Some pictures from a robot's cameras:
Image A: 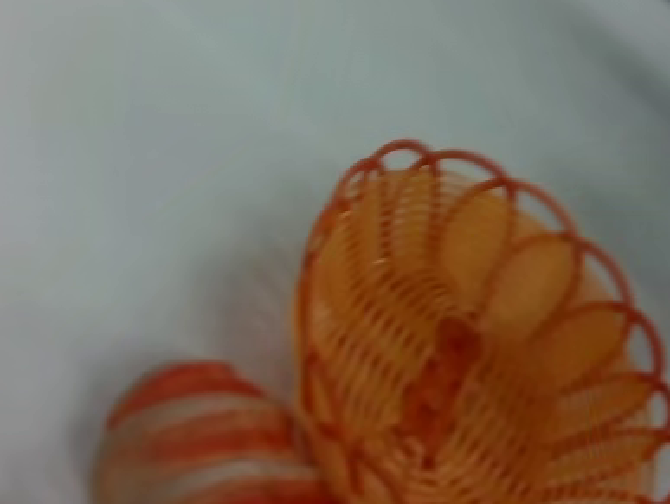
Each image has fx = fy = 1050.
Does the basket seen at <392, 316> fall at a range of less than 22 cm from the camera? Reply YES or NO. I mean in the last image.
NO.
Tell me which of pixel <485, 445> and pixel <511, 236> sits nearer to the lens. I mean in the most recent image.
pixel <485, 445>
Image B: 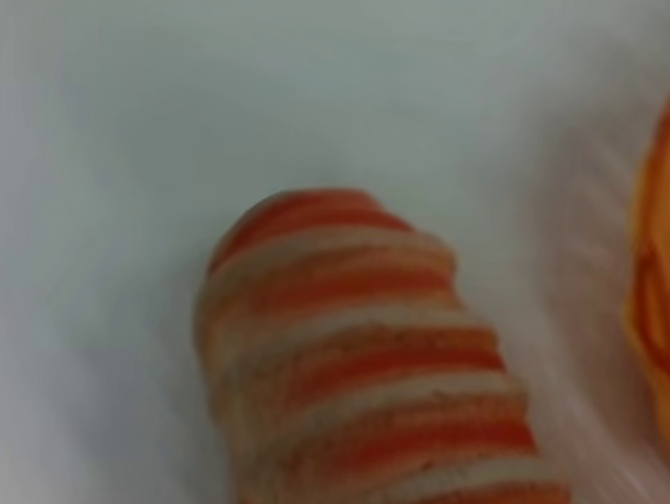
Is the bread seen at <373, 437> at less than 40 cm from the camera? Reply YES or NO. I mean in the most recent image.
YES.
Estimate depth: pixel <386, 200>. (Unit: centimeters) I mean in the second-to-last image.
36.4
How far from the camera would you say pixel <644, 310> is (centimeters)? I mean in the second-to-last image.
47.7
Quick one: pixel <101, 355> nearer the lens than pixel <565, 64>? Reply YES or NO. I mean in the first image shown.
YES.
